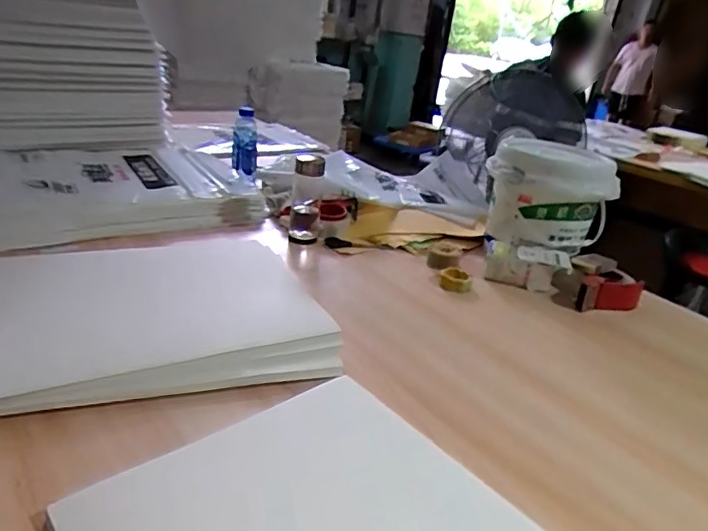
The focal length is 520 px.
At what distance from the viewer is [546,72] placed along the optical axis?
2.124 metres

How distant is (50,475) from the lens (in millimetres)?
540

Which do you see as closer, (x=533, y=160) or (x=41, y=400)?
(x=41, y=400)

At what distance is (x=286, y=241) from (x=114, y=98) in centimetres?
68.1

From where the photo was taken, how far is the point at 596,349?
0.862 metres

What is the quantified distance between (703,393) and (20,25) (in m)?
1.490

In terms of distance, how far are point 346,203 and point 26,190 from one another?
2.231ft

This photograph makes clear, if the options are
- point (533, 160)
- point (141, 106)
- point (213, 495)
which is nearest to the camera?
point (213, 495)

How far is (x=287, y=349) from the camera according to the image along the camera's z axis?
0.738 m

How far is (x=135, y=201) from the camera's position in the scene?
1.133m

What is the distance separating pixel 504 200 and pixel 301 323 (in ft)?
1.681

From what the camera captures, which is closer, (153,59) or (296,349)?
(296,349)

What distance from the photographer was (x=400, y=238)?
1.217 meters

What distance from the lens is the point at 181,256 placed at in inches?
39.63

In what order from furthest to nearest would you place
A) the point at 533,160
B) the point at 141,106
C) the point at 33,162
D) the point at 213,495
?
1. the point at 141,106
2. the point at 33,162
3. the point at 533,160
4. the point at 213,495

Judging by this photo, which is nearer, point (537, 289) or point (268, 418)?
point (268, 418)

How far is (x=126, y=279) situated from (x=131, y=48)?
0.676 metres

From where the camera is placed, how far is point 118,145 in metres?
1.464

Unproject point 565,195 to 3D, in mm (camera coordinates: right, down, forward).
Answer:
(442, -146, 1089)

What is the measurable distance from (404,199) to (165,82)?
29.29 inches

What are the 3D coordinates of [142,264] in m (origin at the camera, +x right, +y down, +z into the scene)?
(-0.404, -0.002, 0.995)

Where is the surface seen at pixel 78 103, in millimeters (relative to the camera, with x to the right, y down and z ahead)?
(-723, -425, 1364)

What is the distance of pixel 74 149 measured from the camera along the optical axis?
1325 mm
